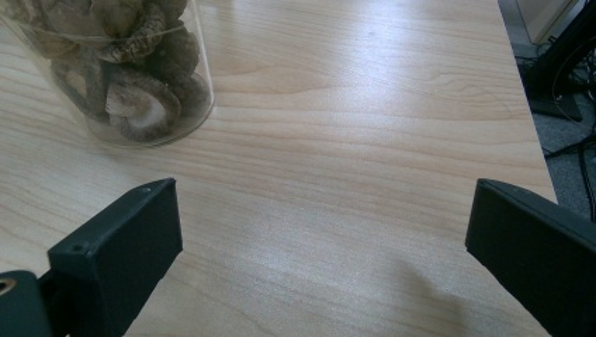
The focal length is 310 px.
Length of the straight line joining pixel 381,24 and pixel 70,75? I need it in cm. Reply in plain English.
Roughly 18.4 cm in a straight line.
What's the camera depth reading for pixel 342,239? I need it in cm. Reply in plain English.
Approximately 11.6 cm.
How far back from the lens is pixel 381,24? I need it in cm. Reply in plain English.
21.0 cm, roughly.
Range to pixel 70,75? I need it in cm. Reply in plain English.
Approximately 10.6 cm.
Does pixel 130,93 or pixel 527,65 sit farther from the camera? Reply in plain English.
The farther one is pixel 527,65.
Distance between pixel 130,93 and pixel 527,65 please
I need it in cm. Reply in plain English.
Close to 162.5 cm.
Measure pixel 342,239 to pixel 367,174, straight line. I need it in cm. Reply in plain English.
Just about 3.3 cm.
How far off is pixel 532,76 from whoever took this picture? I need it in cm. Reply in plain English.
Around 117.2 cm.
